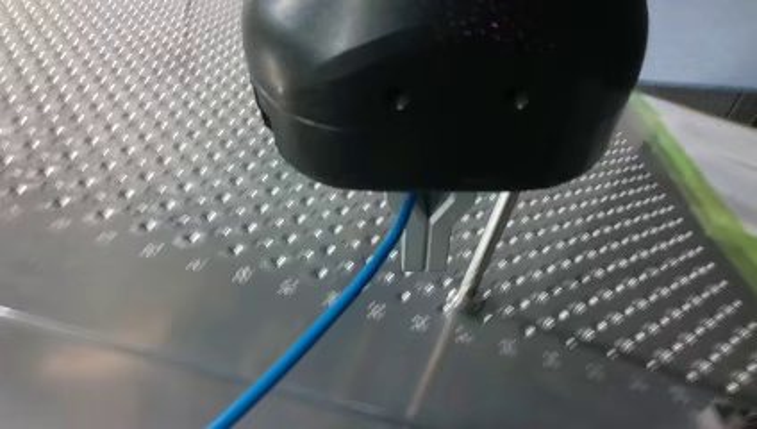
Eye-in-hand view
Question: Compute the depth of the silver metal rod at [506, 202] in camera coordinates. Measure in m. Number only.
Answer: 0.227

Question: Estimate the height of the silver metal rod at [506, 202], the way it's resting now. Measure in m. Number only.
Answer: 0.061

